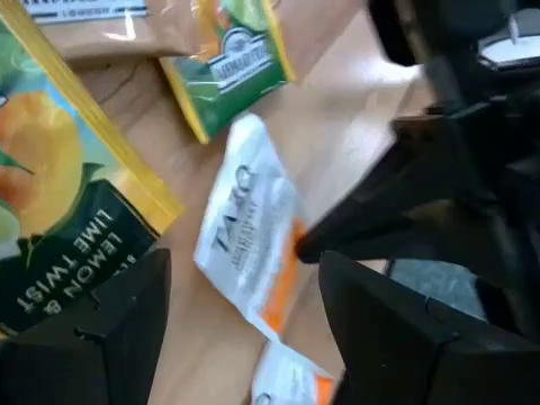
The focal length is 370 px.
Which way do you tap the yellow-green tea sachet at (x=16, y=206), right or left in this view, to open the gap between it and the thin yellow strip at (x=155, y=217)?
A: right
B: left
B
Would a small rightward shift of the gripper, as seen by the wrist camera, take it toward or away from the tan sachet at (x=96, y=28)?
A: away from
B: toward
A
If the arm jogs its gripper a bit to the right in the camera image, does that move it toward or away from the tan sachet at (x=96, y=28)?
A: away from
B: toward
A
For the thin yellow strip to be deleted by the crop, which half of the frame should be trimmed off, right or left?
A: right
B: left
B
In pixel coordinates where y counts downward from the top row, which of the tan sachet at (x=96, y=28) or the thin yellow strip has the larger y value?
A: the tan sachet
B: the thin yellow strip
B
